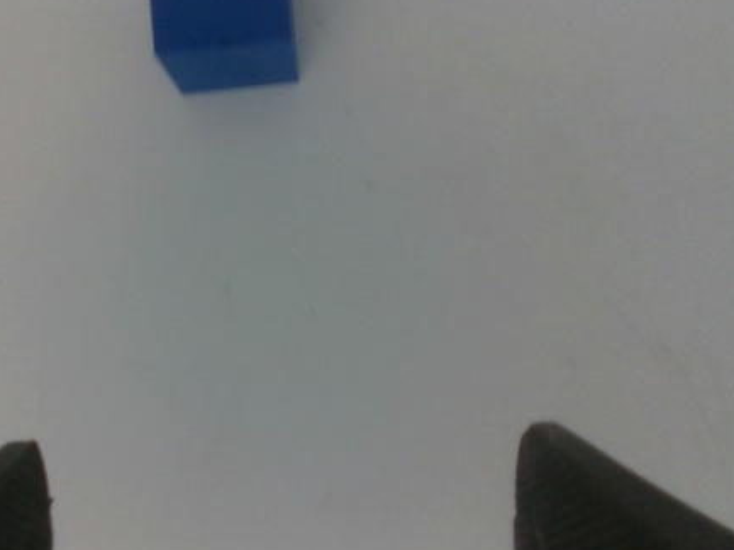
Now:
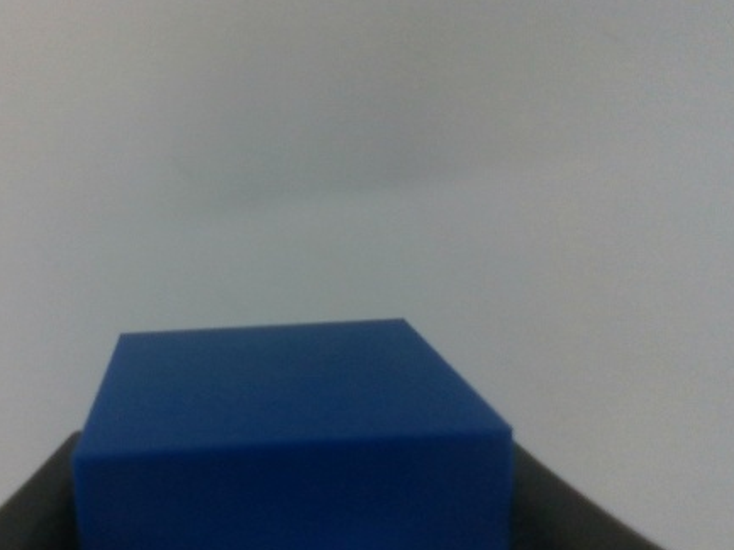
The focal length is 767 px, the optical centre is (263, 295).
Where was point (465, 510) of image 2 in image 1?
on the gripper
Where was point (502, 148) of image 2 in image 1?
[522, 16]
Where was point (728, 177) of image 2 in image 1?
[690, 36]
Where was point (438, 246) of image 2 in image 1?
[478, 79]
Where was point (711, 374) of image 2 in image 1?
[690, 177]
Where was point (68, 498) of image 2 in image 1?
on the gripper
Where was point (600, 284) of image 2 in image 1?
[597, 107]
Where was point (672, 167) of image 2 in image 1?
[646, 28]
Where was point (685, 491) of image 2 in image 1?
[676, 267]
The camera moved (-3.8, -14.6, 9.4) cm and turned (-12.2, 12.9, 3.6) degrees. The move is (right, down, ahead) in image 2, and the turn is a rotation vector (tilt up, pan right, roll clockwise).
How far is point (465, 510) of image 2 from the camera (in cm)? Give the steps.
In image 1: it moves with the camera, so can't triangulate
Depth ~ 10.3 cm
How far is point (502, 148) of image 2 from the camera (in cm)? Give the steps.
In image 1: (522, 16)
Lens distortion: small
Corrected for the turn = (522, 16) rotated by (12.2, -12.9, -3.6) degrees = (333, -180)
Parallax in y = -180 - 148 = -328 px
Pixels from centre = -180 - 295 = -475 px
Depth = (focal length * move down - pixels from centre * move ahead) / parallax = (767 * (-14.6) - (-475) * 9.4) / (-328) = (-11198.2 - (-4465)) / (-328) = -6733.2 / (-328) = 20.5 cm
